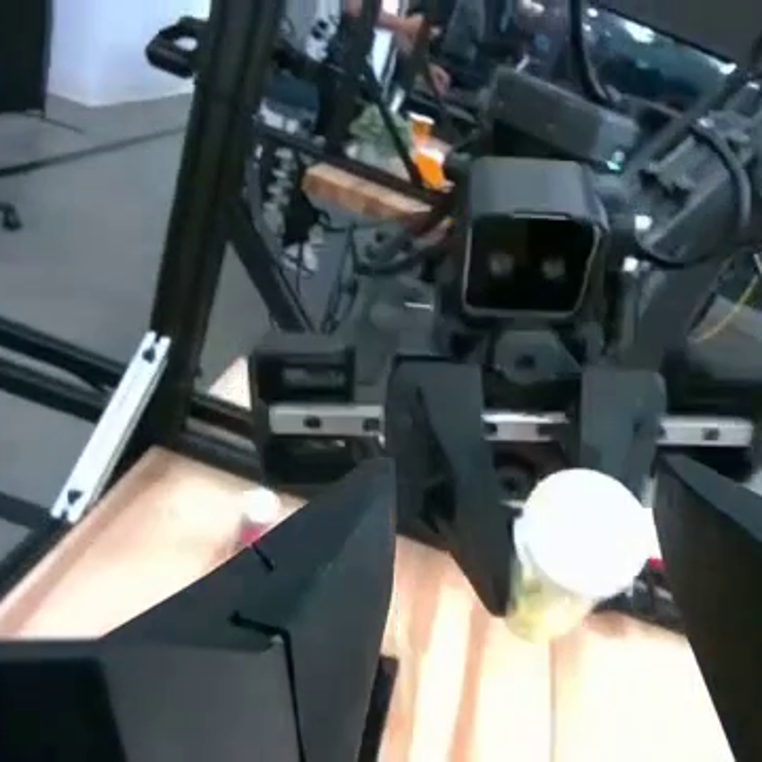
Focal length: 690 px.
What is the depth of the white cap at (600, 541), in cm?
14.2
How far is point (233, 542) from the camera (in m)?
0.518
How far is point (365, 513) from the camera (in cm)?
8.3
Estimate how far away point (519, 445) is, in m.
0.241
